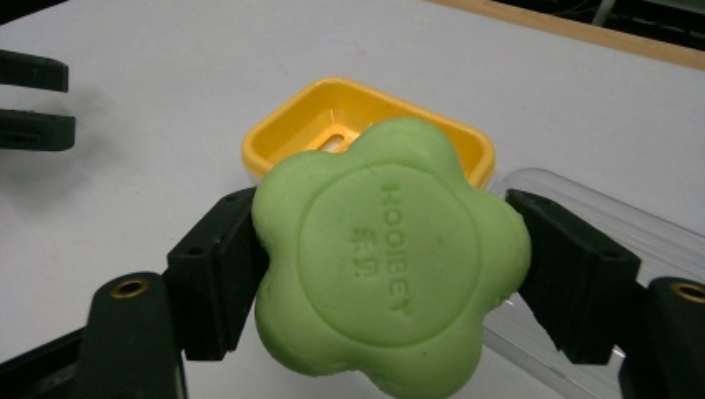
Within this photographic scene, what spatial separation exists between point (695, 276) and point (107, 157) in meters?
0.364

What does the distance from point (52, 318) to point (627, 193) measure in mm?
329

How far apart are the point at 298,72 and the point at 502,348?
0.848 feet

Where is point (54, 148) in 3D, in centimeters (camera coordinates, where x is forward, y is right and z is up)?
(22.4, -18.6, 3.1)

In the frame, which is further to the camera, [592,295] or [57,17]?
[57,17]

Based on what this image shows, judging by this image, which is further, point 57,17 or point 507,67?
point 57,17

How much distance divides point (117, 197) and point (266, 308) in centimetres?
21.2

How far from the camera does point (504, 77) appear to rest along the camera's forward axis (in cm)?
29.3

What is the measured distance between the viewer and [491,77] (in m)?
0.294

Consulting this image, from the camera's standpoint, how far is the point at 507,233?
0.074 metres

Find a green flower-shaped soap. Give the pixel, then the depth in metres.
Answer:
(391, 256), 0.068 metres

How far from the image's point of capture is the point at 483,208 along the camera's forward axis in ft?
0.241

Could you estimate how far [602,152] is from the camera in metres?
0.238

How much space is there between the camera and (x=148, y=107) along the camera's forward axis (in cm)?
29.2

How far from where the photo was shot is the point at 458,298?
0.223 ft

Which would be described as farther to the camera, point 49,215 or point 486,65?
point 486,65

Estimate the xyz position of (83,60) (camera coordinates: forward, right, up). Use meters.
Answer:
(0.340, -0.254, 0.132)

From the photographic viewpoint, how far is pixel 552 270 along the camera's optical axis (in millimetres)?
78

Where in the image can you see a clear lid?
(607, 218)
